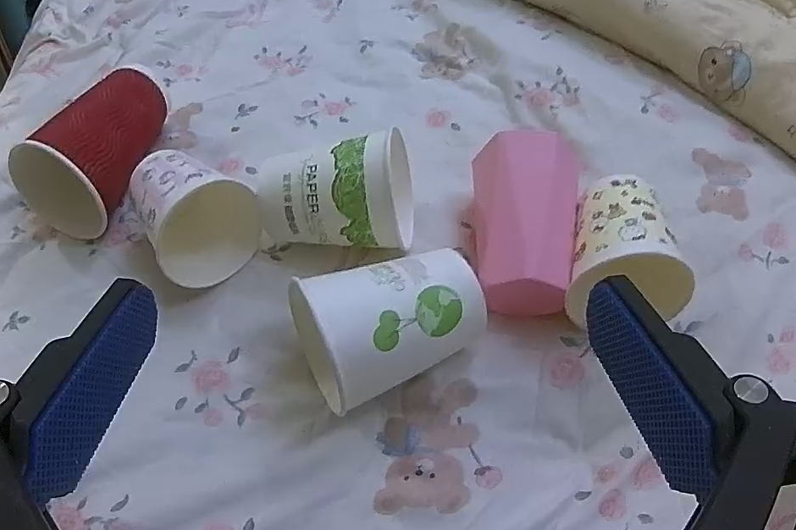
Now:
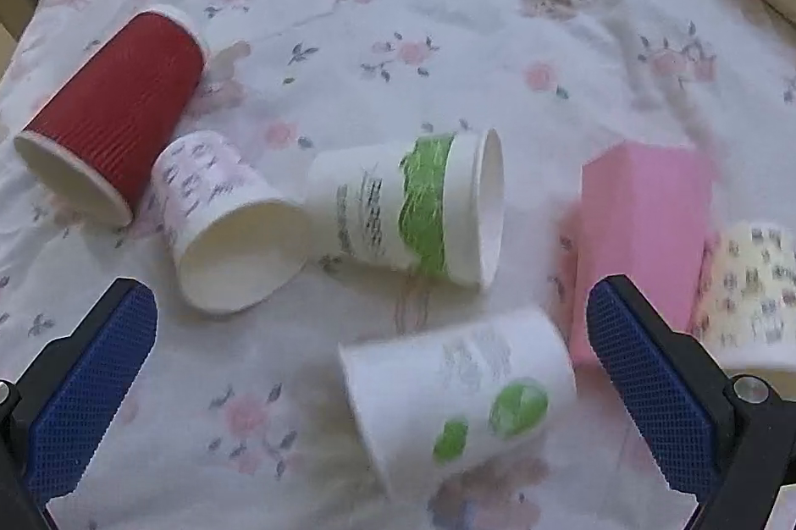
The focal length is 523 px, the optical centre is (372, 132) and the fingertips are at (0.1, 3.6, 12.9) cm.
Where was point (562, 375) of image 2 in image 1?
[474, 293]
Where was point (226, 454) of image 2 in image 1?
[191, 410]
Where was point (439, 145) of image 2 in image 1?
[358, 139]
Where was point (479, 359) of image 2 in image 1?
[402, 272]
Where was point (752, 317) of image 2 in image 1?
[618, 230]
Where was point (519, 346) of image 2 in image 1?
[434, 267]
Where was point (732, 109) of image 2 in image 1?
[596, 123]
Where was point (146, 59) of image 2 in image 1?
[121, 102]
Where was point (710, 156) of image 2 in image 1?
[579, 157]
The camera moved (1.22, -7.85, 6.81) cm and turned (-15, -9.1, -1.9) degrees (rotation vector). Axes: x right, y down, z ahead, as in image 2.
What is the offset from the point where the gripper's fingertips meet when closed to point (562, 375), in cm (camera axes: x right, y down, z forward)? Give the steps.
Match in image 1: (474, 293)
Lens distortion: too large to triangulate
Depth by eye ≈ 16.9 cm
Right of the camera ≈ 7.0 cm
Down from the camera ≈ 9.0 cm
From the fingertips = (right, down, depth) − fingertips = (7.0, 9.0, 16.9) − (0.1, 3.6, 12.9) = (6.9, 5.4, 4.0) cm
Would closing now pinch that exact spot? no
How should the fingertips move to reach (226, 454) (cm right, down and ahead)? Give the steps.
Match in image 1: (191, 410)
Lens distortion: too large to triangulate
Depth by eye ≈ 21.0 cm
Right of the camera ≈ -7.0 cm
Down from the camera ≈ 15.5 cm
From the fingertips = (right, down, depth) − fingertips = (-7.0, 15.5, 21.0) − (0.1, 3.6, 12.9) = (-7.1, 11.9, 8.1) cm
Would closing now pinch that exact spot? no
